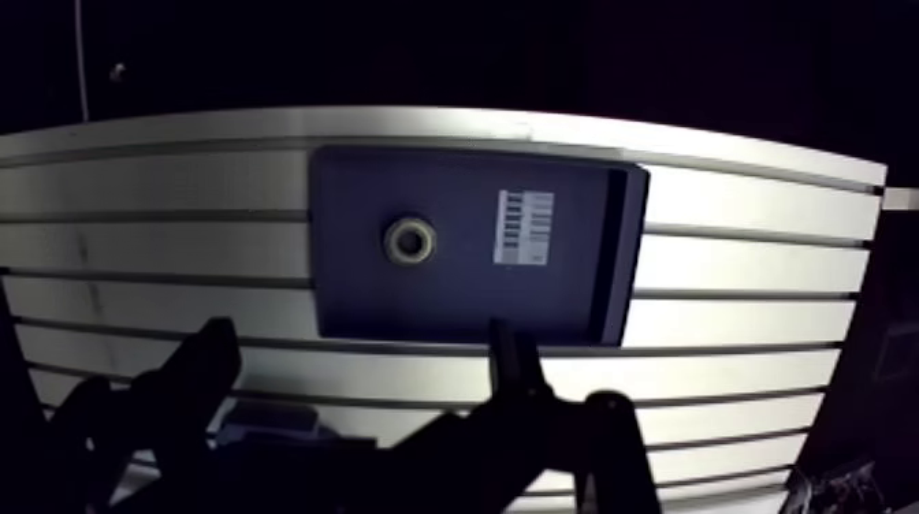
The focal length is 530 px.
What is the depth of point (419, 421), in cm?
40.9
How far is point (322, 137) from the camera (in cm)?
32.7
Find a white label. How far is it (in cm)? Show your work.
Position in the image: (524, 205)
Edges: (520, 264), (526, 191)
Size in pixels = sqrt((526 - 520)^2 + (264 - 191)^2) = 73 px
True size ≈ 4.9 cm
Depth = focal length * true size / size in pixels = 530 * 4.9 / 73 = 35.6 cm
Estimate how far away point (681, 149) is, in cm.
33.2
